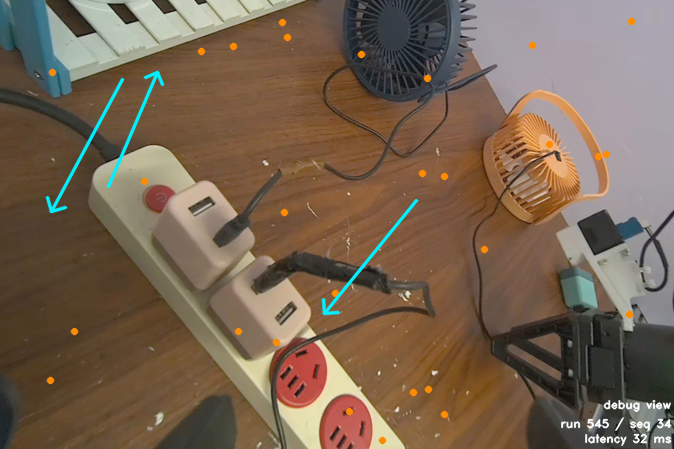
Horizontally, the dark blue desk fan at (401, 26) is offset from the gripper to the right.
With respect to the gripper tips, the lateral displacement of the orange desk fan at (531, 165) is 19.1 cm to the right.
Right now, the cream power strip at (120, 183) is 19.6 cm from the gripper tips.
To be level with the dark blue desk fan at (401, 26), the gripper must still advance 33.8 cm.
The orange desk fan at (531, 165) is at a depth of 46.8 cm.
